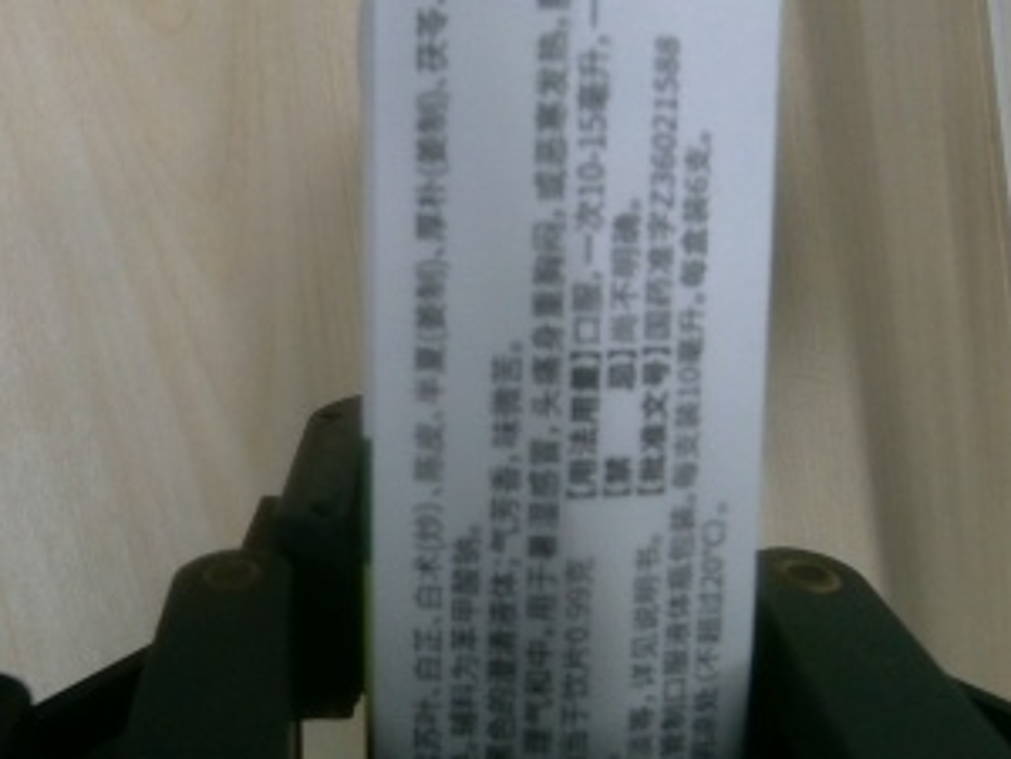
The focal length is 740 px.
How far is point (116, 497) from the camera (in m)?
0.15
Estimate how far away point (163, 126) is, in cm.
13.7
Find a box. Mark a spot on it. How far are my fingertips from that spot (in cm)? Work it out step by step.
Where the fingertips would meet: at (464, 447), depth ≈ 11.2 cm
Box: at (567, 339), depth ≈ 5.8 cm
Forward = object depth - fingertip depth = 5.8 - 11.2 = -5.4 cm
Right of the fingertips ≈ 0.4 cm
Down from the fingertips ≈ -1.2 cm
Straight-line distance = sqrt(forward^2 + right^2 + down^2) = sqrt((-5.4)^2 + 0.4^2 + (-1.2)^2) = 5.5 cm
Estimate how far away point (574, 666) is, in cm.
6.3
